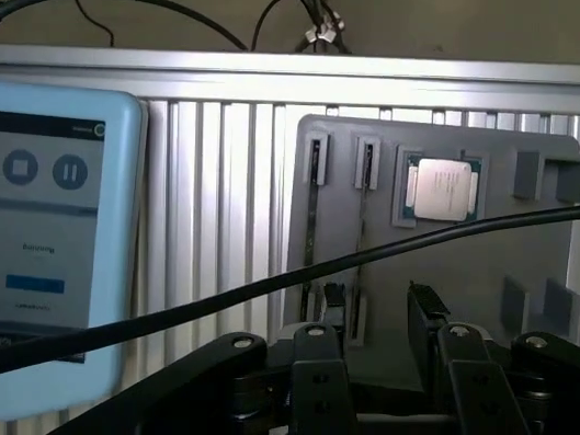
[request] Splitting the photo down the middle, which half would be wrong to throw away if the blue-framed tablet is needed, left or right?
a. right
b. left
[reply] b.
[request] Stitching this image onto the right end of a panorama, would the blue-framed tablet sit nearer the stitch line than the far edge?
a. yes
b. no
[reply] a.
